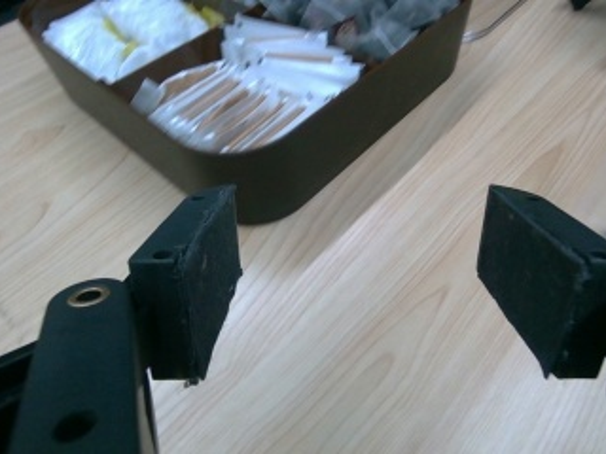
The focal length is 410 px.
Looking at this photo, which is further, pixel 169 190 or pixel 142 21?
pixel 142 21

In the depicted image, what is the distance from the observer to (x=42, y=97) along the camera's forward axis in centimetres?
34.8

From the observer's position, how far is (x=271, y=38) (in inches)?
10.87

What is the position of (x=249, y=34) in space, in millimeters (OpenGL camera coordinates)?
(-37, 132, -284)

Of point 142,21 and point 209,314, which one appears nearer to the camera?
point 209,314

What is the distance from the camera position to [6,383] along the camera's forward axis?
0.068m

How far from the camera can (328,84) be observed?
0.814 ft

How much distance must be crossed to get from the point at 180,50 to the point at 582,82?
30.5 cm

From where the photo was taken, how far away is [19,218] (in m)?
0.276

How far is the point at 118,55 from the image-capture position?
308 mm

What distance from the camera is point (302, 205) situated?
26.1 cm

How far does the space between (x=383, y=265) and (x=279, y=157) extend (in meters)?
0.085

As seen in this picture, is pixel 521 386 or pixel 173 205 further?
pixel 173 205

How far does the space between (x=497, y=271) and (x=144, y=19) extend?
0.331m

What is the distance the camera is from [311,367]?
0.207 m

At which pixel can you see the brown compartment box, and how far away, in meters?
[309,142], 0.227 meters

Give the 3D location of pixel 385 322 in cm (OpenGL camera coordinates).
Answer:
(4.4, -5.1, -21.5)

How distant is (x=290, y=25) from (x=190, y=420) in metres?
0.250
